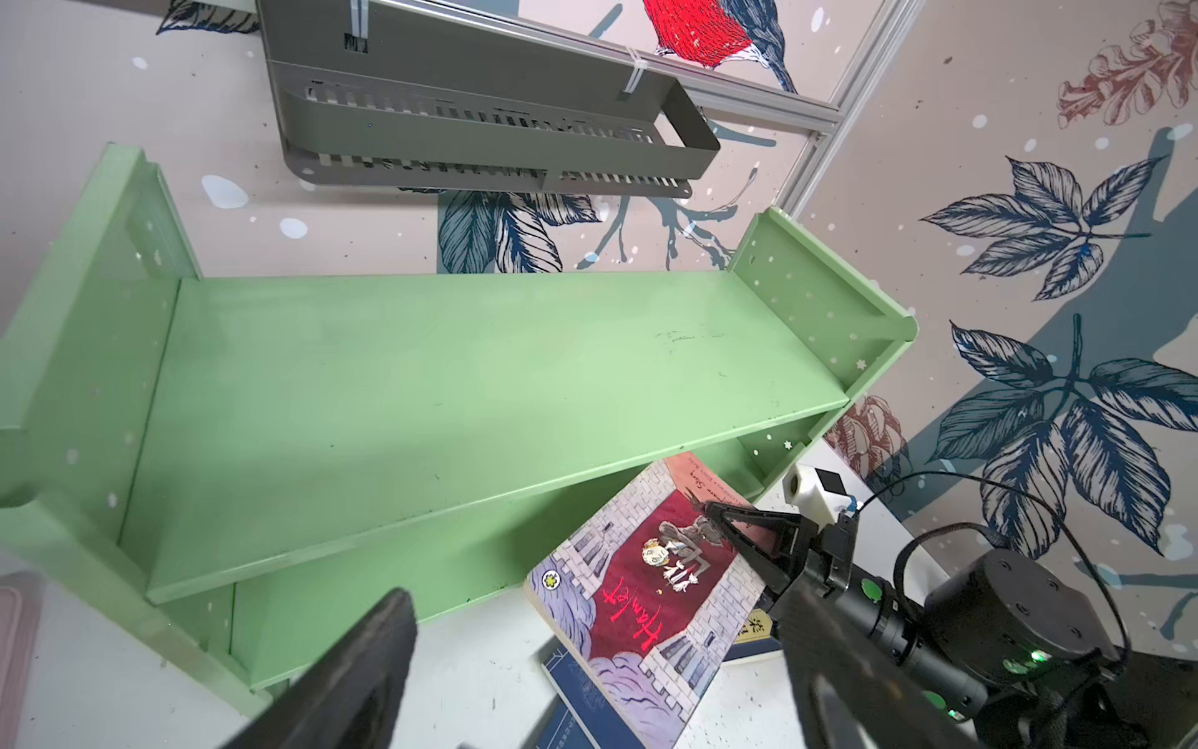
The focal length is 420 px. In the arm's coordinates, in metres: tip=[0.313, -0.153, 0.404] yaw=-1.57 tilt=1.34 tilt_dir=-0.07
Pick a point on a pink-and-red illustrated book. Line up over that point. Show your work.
Pink-and-red illustrated book: pixel (647, 597)
Where the gripper would land: (514, 728)
Gap right in the picture ≈ 0.097 m
Gap up in the picture ≈ 0.091 m
Picture right, in the arm's axes = (cos(yaw), sin(yaw)) = (cos(-1.57), sin(-1.57)) = (0.001, -1.000)
Picture up, in the arm's axes = (-sin(yaw), cos(yaw)) = (1.000, 0.001)
Move = gap right × picture right + gap up × picture up = 0.097 × (0.001, -1.000) + 0.091 × (1.000, 0.001) = (0.091, -0.097) m
New position = tip + move = (0.313, -0.153) + (0.091, -0.097) = (0.404, -0.250) m
Length of the move = √(0.091² + (-0.097)²) = 0.133 m
Lined up already (within 0.02 m)? 0.133 ≥ 0.02, so no
